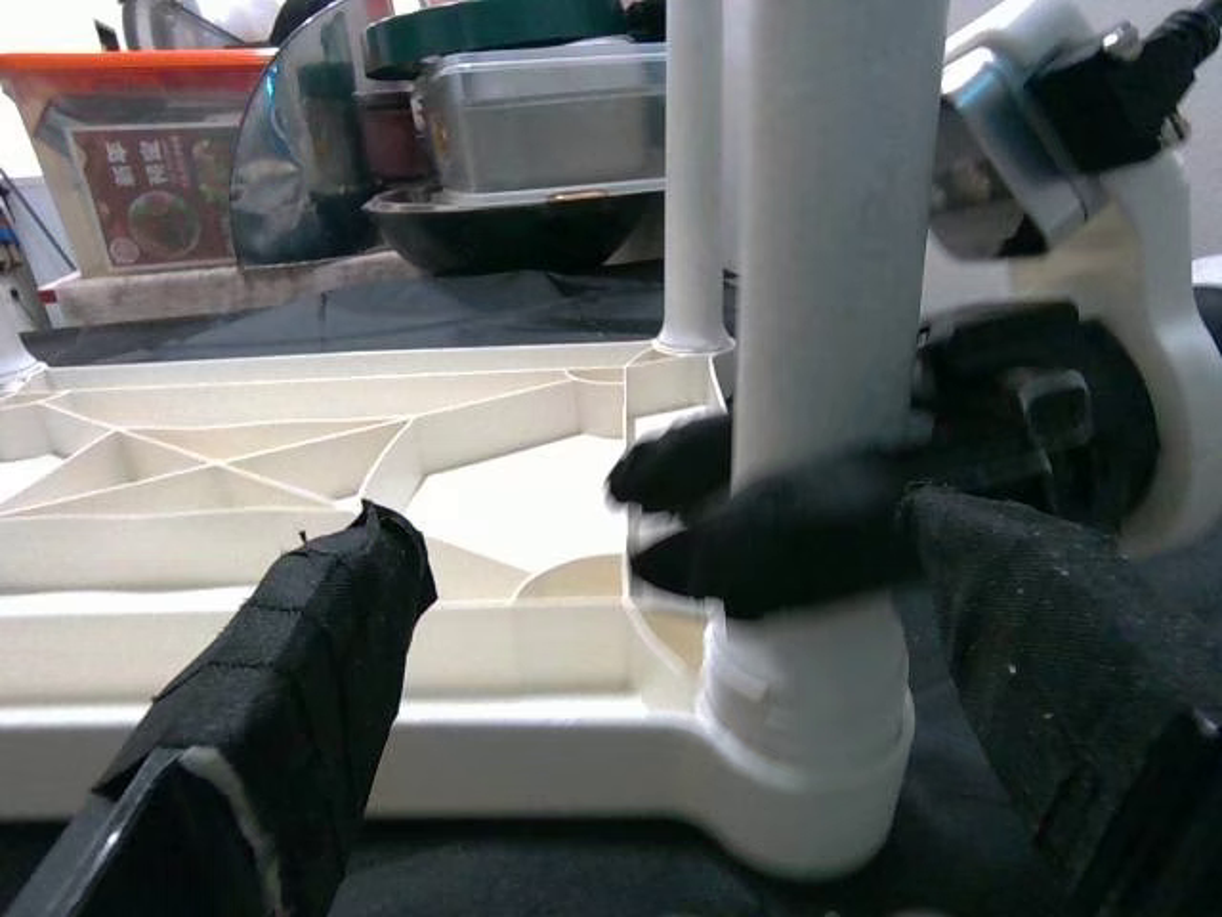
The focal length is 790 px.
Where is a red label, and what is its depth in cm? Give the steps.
Location: (159, 180)
Edge pixels: (154, 129), (157, 264)
Apparent span = sqrt((157 - 154)**2 + (264 - 129)**2) = 135 px
Actual span ~ 16.3 cm
Distance = focal length * actual span / apparent span = 790 * 16.3 / 135 = 95.4 cm
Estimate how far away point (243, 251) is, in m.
1.001
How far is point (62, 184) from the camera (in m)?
0.958
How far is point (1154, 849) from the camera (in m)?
0.063
